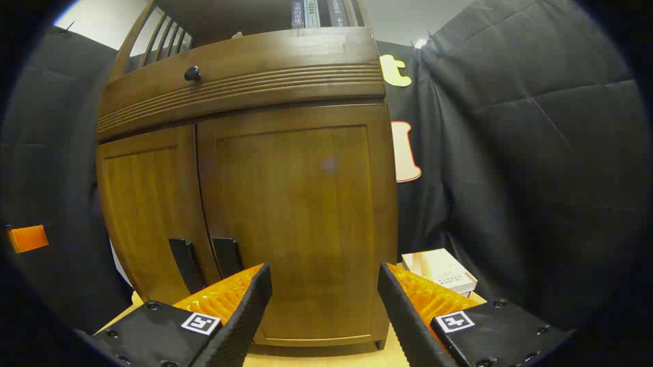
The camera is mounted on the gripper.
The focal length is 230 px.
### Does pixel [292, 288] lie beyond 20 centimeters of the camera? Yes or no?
yes

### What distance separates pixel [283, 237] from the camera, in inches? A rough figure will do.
Depth: 12 inches.

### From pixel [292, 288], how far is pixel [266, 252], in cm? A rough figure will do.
approx 8 centimeters

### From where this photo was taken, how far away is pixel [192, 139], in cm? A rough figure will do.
28 centimeters from the camera.

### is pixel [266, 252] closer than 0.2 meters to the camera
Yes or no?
no

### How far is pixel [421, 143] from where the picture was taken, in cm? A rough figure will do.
It's roughly 93 centimeters from the lens.

